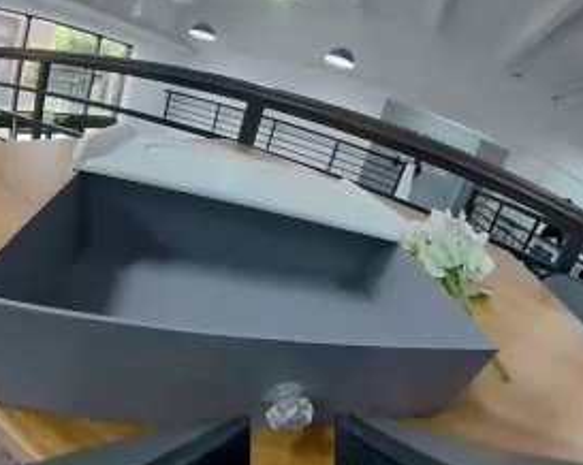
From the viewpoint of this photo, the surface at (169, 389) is 0.112 m away.
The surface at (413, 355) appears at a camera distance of 0.130 m.
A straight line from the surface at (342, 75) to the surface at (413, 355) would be 6.764 m long.
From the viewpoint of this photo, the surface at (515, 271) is 0.698 m away.
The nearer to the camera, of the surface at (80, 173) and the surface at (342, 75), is the surface at (80, 173).
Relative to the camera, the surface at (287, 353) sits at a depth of 0.118 m.
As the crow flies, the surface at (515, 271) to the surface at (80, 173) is 0.866 m.
